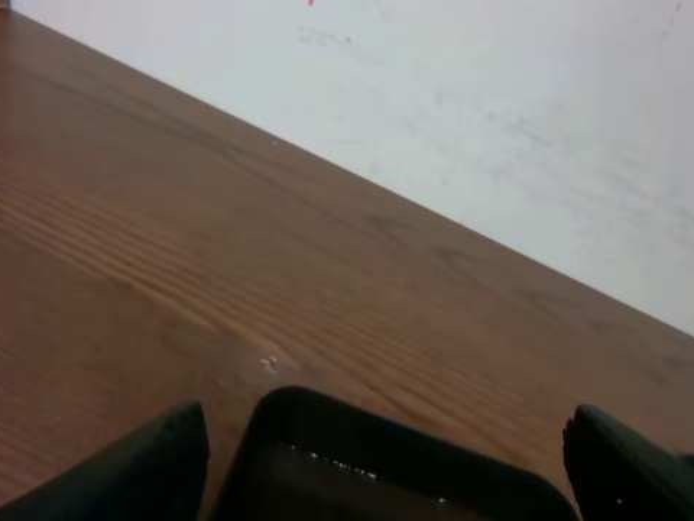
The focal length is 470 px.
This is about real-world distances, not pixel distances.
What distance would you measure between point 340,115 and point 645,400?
1.491ft

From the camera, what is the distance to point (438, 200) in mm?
592

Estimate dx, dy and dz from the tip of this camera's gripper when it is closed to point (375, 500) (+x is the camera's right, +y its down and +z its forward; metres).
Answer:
(0.009, 0.099, 0.164)

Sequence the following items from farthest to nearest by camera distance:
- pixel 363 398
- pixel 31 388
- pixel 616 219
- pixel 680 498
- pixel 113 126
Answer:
pixel 616 219 → pixel 113 126 → pixel 363 398 → pixel 31 388 → pixel 680 498

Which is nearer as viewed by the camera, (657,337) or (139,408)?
(139,408)

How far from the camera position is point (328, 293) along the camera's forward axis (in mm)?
391

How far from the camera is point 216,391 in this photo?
282 millimetres

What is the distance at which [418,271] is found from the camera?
47.2 centimetres

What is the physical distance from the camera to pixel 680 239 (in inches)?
21.69

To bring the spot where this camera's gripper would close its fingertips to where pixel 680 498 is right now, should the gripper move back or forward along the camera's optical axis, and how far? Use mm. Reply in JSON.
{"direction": "back", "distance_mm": 32}

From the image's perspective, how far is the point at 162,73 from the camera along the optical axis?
0.588 m

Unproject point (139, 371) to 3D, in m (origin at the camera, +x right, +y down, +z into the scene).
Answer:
(-0.116, 0.062, 0.275)

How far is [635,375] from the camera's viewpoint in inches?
18.50

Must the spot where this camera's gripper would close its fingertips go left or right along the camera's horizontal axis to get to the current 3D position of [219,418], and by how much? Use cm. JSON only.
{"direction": "left", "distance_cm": 7.8}

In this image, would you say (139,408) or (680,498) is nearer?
(680,498)

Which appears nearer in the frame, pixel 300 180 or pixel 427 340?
pixel 427 340

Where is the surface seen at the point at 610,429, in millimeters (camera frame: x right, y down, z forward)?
(51, 32, 86)

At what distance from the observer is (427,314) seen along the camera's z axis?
41.8 centimetres

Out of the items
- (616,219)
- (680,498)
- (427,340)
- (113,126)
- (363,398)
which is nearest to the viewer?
(680,498)

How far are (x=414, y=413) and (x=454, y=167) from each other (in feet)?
1.118

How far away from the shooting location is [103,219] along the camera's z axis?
1.190ft

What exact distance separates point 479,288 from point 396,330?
147 mm

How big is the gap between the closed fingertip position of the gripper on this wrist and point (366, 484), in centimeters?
19.2

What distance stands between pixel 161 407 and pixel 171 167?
0.261m

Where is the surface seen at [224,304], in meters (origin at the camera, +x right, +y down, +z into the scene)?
(-0.085, 0.031, 0.339)

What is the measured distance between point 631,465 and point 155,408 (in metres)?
0.242

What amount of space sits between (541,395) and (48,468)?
0.342m
